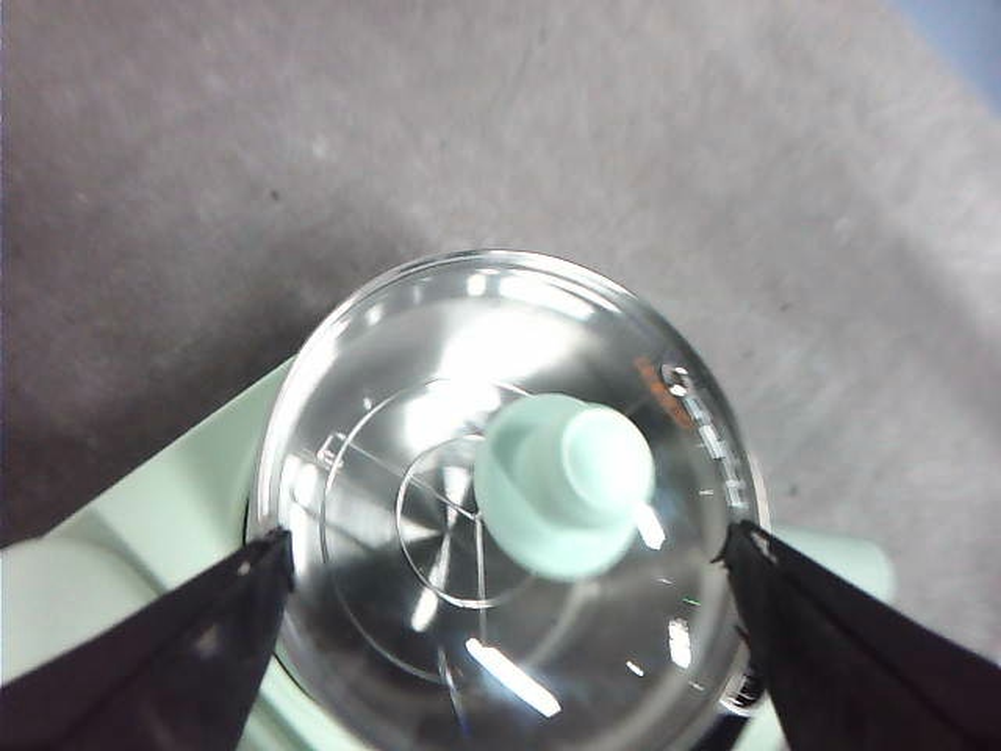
<question>Would you mind estimating how wide the lid knob is? (Unit: cm) Use a full sentence.</question>
<answer>Side to side, the width of the lid knob is about 4.5 centimeters.</answer>
<question>Along the viewing direction, how far away is the lid knob? (Unit: cm) Use a full sentence.</question>
<answer>In camera coordinates, the lid knob has a depth of 16.8 centimeters.</answer>
